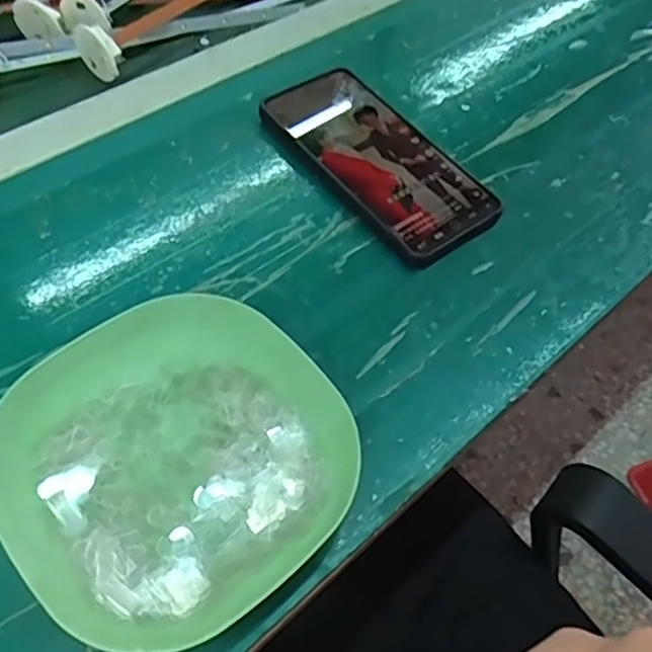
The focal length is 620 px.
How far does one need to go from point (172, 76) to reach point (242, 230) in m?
0.158

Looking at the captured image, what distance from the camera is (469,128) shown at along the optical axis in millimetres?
441

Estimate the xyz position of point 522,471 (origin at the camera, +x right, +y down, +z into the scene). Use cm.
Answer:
(34.9, 25.7, 110.0)

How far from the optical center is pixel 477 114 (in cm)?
45.1

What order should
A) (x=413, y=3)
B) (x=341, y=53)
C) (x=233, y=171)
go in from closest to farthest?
(x=233, y=171) < (x=341, y=53) < (x=413, y=3)

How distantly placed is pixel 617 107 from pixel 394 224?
0.223 meters

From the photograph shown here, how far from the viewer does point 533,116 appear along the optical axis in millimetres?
455

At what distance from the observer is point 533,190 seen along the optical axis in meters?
0.408

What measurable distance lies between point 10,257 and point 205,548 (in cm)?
20.0

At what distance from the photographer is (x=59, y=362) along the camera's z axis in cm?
28.9

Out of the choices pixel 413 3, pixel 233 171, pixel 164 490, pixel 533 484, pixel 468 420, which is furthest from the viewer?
pixel 533 484

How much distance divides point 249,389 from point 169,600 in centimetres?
10.0

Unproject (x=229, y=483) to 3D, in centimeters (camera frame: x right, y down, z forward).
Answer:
(-4.4, 7.1, 28.0)

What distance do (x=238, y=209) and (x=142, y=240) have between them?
61 mm

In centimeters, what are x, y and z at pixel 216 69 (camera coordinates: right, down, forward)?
(-8.2, -19.1, 46.3)

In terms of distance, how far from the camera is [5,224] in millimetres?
358

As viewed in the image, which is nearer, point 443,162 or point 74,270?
point 74,270

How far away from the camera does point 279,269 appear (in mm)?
356

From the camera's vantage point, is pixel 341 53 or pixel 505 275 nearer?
pixel 505 275

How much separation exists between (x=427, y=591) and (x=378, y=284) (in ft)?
0.822

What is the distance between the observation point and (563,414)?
1.169 m

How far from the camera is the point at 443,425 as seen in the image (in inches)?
12.26

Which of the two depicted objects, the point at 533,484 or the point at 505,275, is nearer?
the point at 505,275
